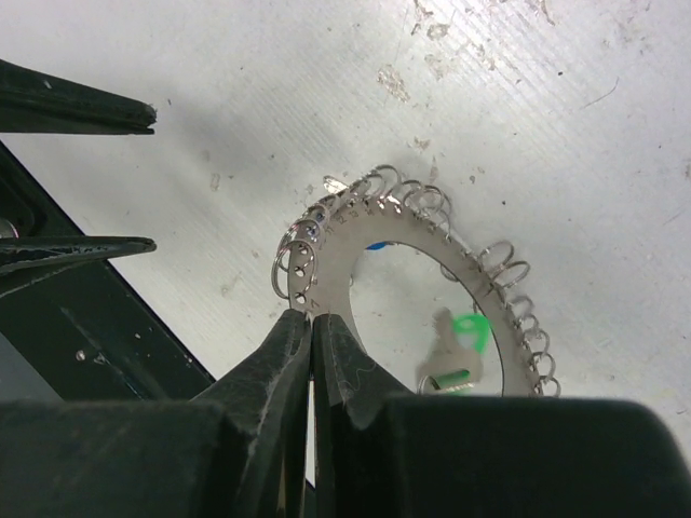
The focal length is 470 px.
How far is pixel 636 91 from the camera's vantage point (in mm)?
222

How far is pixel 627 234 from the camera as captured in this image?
0.787 feet

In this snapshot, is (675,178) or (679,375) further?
(679,375)

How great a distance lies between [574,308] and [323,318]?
7.28 inches

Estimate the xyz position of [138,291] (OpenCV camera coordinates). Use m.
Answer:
(-0.150, 0.024, 0.332)

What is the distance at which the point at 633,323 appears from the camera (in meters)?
0.251

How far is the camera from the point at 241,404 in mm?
72

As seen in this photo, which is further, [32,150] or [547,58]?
[32,150]

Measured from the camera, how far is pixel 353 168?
26.6 cm

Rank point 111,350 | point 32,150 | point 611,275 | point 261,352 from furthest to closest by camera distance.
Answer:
point 111,350, point 32,150, point 611,275, point 261,352

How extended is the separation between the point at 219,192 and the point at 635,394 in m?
0.265

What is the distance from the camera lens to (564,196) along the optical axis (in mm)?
243

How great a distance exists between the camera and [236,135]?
278mm

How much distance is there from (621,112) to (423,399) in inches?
9.49

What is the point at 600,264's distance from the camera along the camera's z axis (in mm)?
247

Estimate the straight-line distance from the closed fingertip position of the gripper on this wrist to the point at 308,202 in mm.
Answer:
140

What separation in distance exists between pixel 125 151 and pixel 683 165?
0.314 meters

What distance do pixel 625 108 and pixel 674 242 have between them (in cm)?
7.0

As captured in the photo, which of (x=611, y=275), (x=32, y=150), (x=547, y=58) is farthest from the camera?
(x=32, y=150)

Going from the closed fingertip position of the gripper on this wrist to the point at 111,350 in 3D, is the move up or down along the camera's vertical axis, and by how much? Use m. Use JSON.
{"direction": "down", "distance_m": 0.053}

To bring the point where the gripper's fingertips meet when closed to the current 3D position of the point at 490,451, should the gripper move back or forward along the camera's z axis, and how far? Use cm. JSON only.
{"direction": "back", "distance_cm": 11.7}

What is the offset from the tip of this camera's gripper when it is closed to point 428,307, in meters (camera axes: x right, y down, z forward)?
(0.059, 0.010, 0.129)

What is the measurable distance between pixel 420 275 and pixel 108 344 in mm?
247

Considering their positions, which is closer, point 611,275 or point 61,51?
point 611,275

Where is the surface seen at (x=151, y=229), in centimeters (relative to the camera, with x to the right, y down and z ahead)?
(-13.3, -2.0, 31.3)

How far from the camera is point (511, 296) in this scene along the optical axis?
26.3 centimetres

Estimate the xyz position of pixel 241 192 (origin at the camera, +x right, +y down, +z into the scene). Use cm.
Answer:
(-6.5, -4.1, 28.8)
